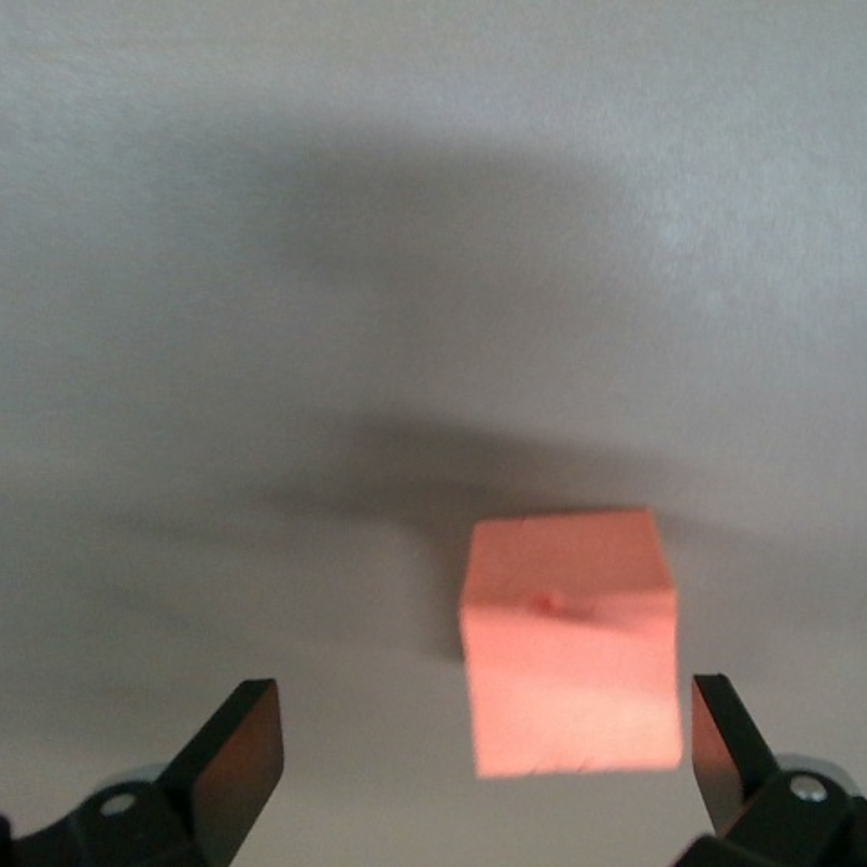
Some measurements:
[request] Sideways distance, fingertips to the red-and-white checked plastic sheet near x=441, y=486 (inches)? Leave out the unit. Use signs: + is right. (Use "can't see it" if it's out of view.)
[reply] can't see it
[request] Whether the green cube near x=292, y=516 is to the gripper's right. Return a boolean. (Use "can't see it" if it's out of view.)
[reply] can't see it
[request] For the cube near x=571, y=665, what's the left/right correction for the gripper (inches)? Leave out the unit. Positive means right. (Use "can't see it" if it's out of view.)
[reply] +0.9
